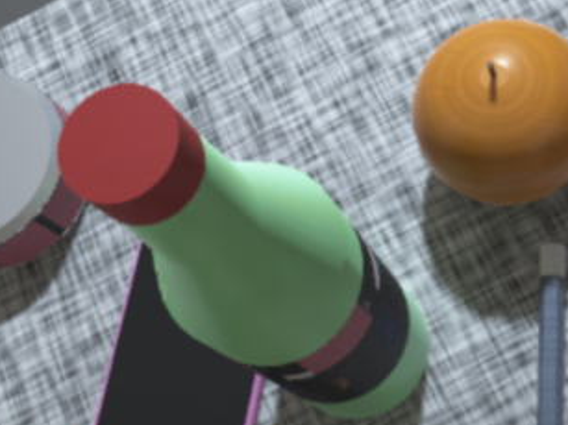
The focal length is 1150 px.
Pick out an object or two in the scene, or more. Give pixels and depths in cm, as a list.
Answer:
- pencil (550, 416): 43.6 cm

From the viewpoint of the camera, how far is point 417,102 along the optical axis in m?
0.45

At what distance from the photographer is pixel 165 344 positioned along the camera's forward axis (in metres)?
0.50

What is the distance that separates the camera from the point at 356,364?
0.40m

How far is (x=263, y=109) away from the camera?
528mm

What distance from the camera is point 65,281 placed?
1.739 feet
